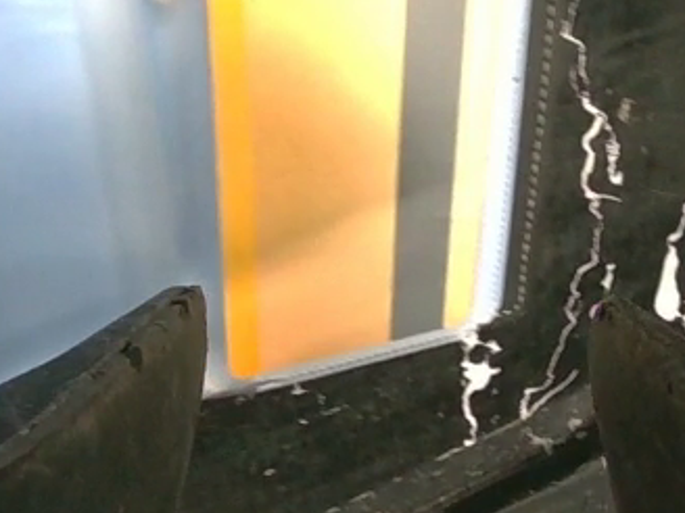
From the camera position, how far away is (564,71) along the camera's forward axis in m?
0.195

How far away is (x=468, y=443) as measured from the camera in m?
0.242

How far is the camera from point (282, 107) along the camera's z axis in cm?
15.8

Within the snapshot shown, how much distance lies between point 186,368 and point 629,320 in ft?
0.213

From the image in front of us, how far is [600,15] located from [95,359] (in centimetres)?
13.4

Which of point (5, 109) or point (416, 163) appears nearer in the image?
point (5, 109)

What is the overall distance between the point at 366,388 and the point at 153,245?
2.85 inches

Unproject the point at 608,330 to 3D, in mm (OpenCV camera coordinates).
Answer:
(40, 11, 133)

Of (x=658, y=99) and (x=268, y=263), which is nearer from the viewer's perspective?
(x=268, y=263)

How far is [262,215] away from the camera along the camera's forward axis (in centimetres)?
16.7

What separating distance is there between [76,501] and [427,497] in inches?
6.61

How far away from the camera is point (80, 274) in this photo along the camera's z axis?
16.3 cm

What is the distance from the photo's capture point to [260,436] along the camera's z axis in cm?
20.8

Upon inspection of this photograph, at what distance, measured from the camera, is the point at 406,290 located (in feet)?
0.620

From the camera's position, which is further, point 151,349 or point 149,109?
point 149,109

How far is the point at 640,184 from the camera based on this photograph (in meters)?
0.223

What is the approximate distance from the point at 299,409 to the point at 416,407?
1.30 inches

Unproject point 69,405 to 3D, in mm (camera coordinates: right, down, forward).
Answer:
(-28, 15, 97)

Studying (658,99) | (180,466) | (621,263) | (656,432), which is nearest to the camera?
(656,432)

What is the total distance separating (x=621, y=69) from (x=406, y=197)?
65 millimetres

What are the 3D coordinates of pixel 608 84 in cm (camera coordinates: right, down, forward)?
(6.1, -4.0, 20.2)

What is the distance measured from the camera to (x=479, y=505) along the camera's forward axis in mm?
264

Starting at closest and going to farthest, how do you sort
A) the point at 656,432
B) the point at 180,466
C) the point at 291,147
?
the point at 656,432 < the point at 180,466 < the point at 291,147
